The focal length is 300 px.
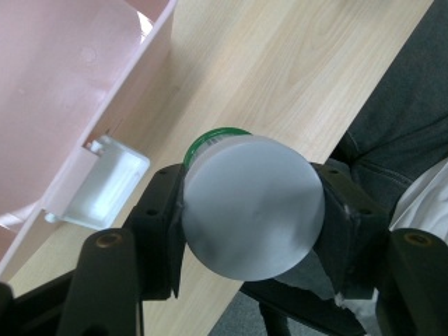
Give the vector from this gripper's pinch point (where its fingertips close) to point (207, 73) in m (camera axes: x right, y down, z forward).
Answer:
(-0.021, -0.087, 0.141)

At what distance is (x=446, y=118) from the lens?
37.3cm

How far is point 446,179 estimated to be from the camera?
1.164ft

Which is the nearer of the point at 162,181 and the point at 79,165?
the point at 162,181

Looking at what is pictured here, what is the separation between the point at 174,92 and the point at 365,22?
0.185 m

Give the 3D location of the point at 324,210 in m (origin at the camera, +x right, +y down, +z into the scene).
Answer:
(0.029, 0.013, 0.090)

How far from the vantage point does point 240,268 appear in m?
0.091

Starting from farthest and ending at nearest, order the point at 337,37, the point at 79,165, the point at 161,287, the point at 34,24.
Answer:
the point at 337,37 → the point at 34,24 → the point at 79,165 → the point at 161,287

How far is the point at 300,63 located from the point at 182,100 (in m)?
0.109

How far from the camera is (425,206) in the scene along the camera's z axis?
35.4 cm

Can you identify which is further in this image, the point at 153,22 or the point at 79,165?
the point at 153,22

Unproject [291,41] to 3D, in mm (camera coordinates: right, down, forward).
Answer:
(59, -110, 265)

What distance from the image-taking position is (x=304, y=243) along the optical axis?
0.091m

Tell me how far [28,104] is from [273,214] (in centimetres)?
22.6

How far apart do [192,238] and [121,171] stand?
7.4 cm

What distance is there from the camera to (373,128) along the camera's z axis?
1.307 feet

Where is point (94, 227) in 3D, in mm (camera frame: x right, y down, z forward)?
(-65, 30, 151)

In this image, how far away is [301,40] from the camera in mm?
267

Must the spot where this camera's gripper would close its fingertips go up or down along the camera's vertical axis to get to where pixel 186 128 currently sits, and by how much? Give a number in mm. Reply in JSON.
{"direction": "up", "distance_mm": 42}

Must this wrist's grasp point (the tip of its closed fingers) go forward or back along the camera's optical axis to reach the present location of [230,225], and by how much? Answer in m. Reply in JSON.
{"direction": "back", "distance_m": 0.025}

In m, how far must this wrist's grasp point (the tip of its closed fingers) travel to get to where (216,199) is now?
0.028

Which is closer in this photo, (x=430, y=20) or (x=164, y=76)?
(x=164, y=76)

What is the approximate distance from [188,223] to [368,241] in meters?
0.047

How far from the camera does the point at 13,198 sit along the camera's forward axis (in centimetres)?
23.9

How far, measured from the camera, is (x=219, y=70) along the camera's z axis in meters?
0.256

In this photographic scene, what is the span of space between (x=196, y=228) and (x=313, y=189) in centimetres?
3.6

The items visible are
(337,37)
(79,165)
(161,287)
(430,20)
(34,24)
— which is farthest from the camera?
(430,20)
